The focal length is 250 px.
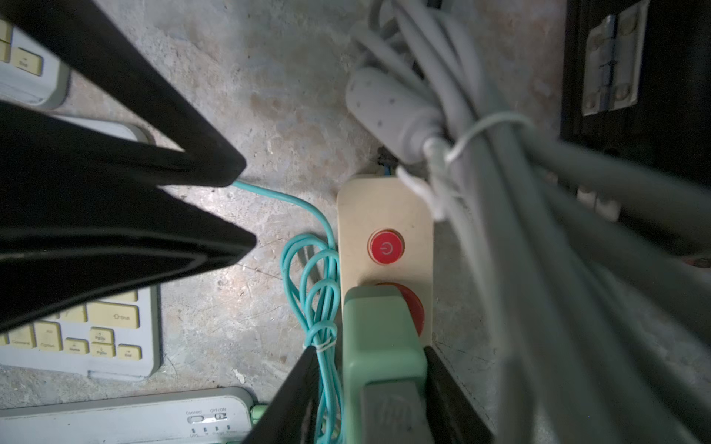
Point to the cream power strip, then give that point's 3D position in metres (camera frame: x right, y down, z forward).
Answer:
(384, 208), at (0.011, -0.005, 0.119)

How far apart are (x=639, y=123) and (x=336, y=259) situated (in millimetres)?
141

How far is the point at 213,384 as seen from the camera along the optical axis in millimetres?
168

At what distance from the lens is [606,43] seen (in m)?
0.105

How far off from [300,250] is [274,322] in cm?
4.9

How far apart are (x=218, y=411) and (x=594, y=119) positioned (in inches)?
10.49

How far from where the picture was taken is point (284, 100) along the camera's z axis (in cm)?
13.8

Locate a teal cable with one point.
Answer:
(324, 308)

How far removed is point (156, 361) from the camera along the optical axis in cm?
16.4

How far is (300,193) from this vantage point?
0.147m

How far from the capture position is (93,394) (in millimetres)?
168

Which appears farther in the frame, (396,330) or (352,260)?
(352,260)

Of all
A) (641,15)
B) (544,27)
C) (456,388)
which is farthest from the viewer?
(544,27)

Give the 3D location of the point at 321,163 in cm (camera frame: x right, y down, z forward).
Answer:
(-2.3, -3.0, 14.4)

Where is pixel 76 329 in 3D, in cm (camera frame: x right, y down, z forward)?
(-18.1, 6.5, 15.8)

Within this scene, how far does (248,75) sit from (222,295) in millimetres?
123

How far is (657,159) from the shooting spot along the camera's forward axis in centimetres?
9.2

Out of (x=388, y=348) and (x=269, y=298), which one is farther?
(x=269, y=298)

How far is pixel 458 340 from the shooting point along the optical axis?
0.165 m

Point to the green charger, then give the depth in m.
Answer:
(380, 330), 0.085 m
